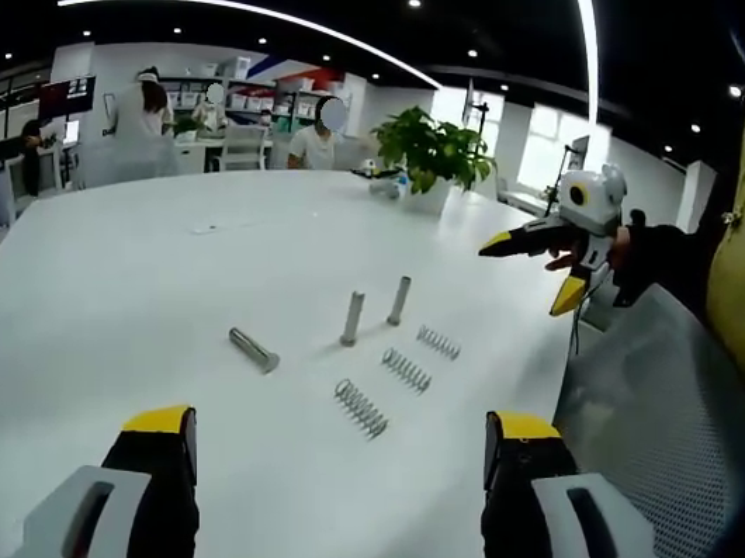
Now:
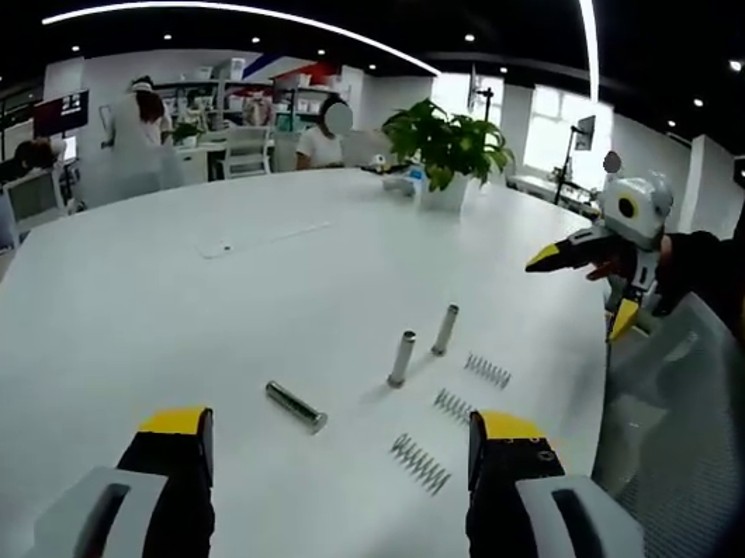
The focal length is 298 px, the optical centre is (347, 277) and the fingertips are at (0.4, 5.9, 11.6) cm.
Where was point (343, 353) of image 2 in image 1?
[303, 314]
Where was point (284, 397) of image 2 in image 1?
[243, 340]
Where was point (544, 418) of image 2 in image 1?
[495, 389]
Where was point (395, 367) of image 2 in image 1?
[347, 327]
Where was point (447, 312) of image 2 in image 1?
[401, 283]
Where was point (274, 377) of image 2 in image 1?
[237, 325]
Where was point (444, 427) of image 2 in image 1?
[390, 384]
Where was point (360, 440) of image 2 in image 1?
[307, 383]
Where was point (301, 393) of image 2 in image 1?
[257, 339]
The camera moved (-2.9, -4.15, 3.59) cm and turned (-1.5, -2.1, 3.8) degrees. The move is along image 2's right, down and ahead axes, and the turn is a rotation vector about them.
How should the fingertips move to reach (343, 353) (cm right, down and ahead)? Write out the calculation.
Same point in image 1: (303, 314)
Lens distortion: small
Without the rotation = (303, 314) rotated by (1.5, 2.1, -3.8) degrees = (316, 308)
Parallax in y = 308 − 353 = -45 px
Pixels from centre = 308 − 277 = 31 px
Depth = (focal length × move down − pixels from centre × move ahead) / parallax = (298 × (-4.15) − 31 × 3.59) / (-45) = (-1236.7 − 111.29) / (-45) = -1347.99 / (-45) = 30.0 cm
Right of the camera ≈ -0.4 cm
Down from the camera ≈ 7.9 cm
Offset = (right, down, depth) − fingertips = (-0.4, 7.9, 30.0) − (0.4, 5.9, 11.6) = (-0.8, 2.0, 18.4) cm
Between the fingers? no
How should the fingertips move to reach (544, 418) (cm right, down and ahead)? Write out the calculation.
Same point in image 1: (495, 389)
Lens distortion: too large to triangulate
Estimated depth ≈ 22.0 cm
Right of the camera ≈ 19.3 cm
Down from the camera ≈ 13.8 cm
Offset = (right, down, depth) − fingertips = (19.3, 13.8, 22.0) − (0.4, 5.9, 11.6) = (18.9, 7.9, 10.4) cm
Between the fingers? no
